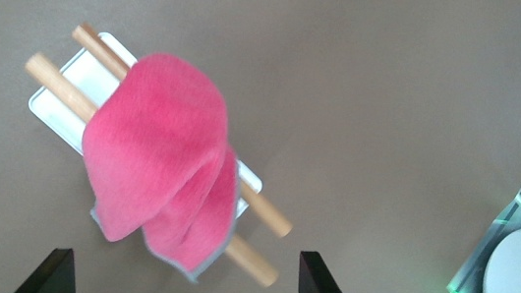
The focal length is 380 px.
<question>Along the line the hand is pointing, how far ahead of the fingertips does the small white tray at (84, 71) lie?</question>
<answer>22.2 centimetres.</answer>
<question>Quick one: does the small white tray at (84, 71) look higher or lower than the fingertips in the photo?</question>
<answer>Higher.</answer>
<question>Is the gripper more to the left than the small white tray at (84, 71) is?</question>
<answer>No.</answer>
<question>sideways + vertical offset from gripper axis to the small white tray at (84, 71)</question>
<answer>11.8 centimetres left / 8.6 centimetres up.</answer>
